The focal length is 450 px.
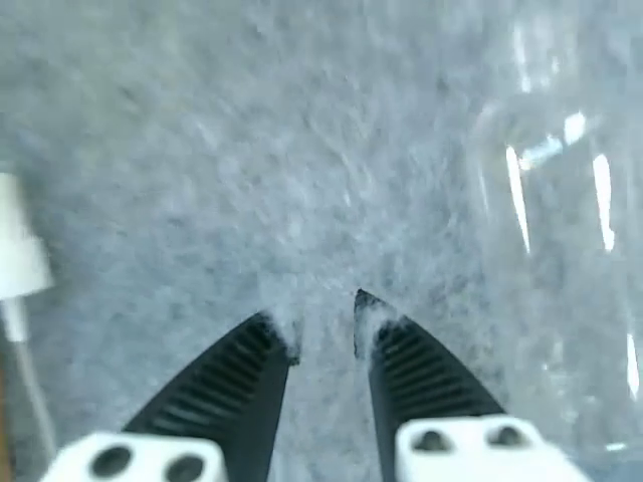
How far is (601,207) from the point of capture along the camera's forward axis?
0.137 meters

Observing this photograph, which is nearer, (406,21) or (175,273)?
(406,21)

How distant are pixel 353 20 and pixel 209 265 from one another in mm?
87

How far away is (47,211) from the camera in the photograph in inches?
5.93

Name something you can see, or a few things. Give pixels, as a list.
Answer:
- clear bottle [563,251]

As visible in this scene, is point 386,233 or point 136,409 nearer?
point 386,233

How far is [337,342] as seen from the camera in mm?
156

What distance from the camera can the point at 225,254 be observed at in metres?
0.150

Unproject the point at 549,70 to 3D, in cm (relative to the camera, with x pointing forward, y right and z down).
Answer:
(12.7, 6.3, -4.7)

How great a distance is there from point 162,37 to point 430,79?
0.256 ft

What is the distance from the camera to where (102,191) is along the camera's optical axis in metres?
0.147

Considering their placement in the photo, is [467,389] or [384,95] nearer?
[467,389]

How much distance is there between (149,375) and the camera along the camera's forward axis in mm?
164

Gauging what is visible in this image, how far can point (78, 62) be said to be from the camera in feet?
0.445

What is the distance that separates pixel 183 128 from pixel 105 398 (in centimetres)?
10.4

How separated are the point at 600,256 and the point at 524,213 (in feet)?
0.092

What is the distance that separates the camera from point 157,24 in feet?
0.428

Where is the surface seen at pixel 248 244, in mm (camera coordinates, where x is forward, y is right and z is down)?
(148, -24, 1)
